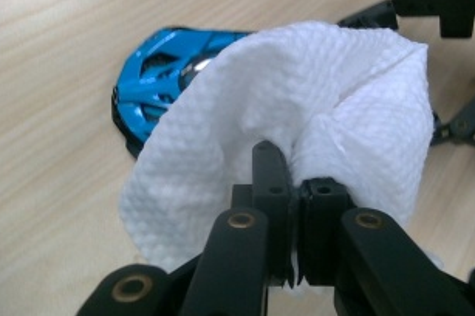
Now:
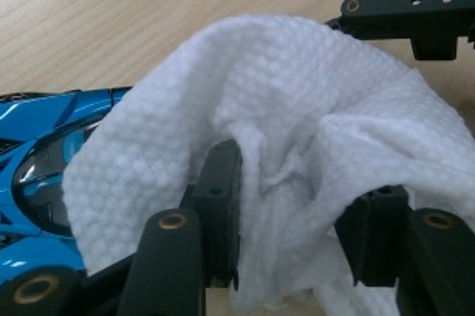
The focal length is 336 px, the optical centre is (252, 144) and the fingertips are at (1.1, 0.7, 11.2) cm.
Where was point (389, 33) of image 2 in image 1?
[425, 11]
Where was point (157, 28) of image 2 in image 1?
[249, 0]
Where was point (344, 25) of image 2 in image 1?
[394, 4]
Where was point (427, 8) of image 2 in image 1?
out of view
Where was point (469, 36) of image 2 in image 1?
out of view
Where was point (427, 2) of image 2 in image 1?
out of view
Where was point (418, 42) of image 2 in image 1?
[445, 20]
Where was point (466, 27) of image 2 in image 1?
out of view
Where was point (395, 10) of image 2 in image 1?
out of view
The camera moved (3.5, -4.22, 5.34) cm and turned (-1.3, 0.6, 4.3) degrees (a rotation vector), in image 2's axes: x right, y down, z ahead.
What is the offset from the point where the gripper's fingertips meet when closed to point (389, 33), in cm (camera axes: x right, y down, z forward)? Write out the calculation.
Same point in image 1: (425, 11)
Lens distortion: small
Without the rotation = (425, 11) rotated by (1.3, -0.6, -4.3) degrees = (411, -10)
Disparity in y = -10 - 33 = -43 px
Pixels from centre = -10 - 144 = -154 px
Depth = (focal length * move down - pixels from centre * move ahead) / disparity = (336 * (-4.22) - (-154) * 5.34) / (-43) = (-1417.92 - (-822.36)) / (-43) = -595.56 / (-43) = 13.9 cm
Right of the camera = (x - centre x) * depth / focal length = (389 - 252) * 13.9 / 336 = 5.7 cm
Down from the camera = (y - centre y) * depth / focal length = (33 - 144) * 13.9 / 336 = -4.6 cm
Offset = (right, down, depth) - fingertips = (5.7, -4.6, 13.9) - (1.1, 0.7, 11.2) = (4.6, -5.3, 2.7) cm
Between the fingers? no
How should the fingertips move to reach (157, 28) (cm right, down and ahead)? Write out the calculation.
Same point in image 1: (249, 0)
Lens distortion: small
Without the rotation = (249, 0) rotated by (1.3, -0.6, -4.3) degrees = (234, -8)
Disparity in x = 234 - 157 = 77 px
Pixels from centre = 234 - 252 = -18 px
Depth = (focal length * move right - pixels from centre * move ahead) / disparity = (336 * 3.5 - (-18) * 5.34) / 77 = (1176 - (-96.12)) / 77 = 1272.12 / 77 = 16.5 cm
Right of the camera = (x - centre x) * depth / focal length = (157 - 252) * 16.5 / 336 = -4.7 cm
Down from the camera = (y - centre y) * depth / focal length = (28 - 144) * 16.5 / 336 = -5.7 cm
Offset = (right, down, depth) - fingertips = (-4.7, -5.7, 16.5) - (1.1, 0.7, 11.2) = (-5.8, -6.4, 5.3) cm
Between the fingers? no
